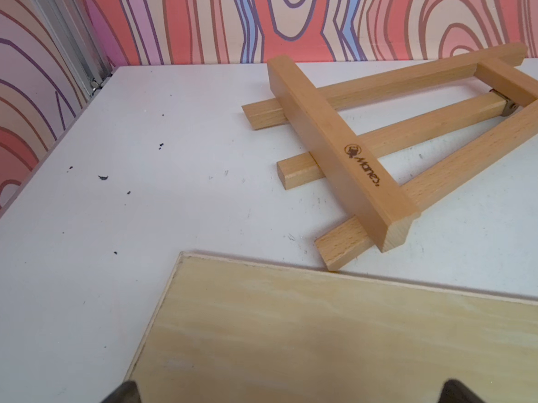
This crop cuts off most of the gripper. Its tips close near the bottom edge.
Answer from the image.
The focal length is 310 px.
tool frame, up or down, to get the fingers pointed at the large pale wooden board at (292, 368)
Down.
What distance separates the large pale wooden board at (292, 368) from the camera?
154 mm.
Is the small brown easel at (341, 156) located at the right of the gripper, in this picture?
Yes.
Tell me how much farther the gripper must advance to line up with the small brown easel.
127 mm.
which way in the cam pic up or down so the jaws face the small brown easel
Up.
